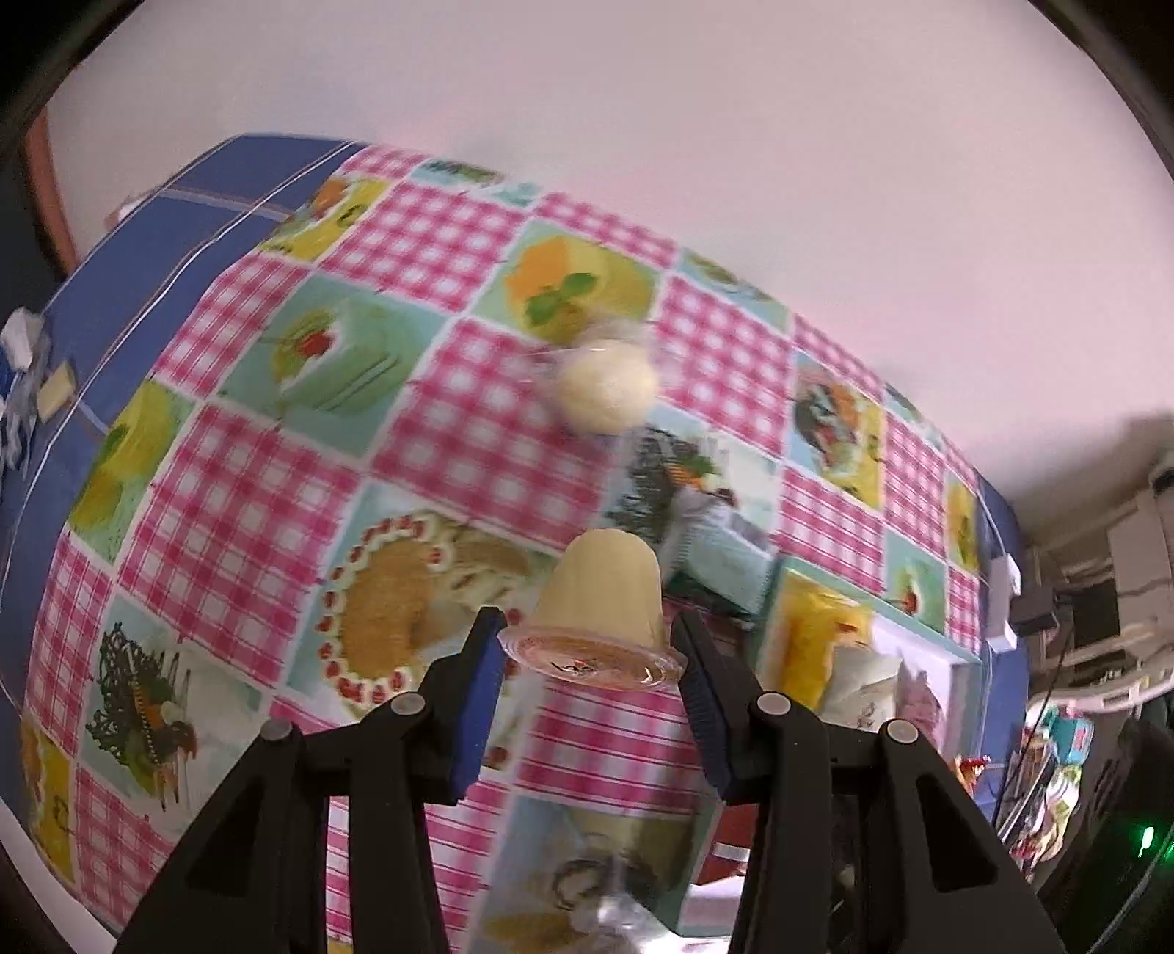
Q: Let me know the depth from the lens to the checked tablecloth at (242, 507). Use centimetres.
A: ~18.7 centimetres
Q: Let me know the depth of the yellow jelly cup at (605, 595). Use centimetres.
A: ~10.7 centimetres
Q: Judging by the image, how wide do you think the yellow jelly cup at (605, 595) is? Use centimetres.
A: ~4.1 centimetres
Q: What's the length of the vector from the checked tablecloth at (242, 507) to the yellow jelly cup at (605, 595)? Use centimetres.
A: ~20.2 centimetres
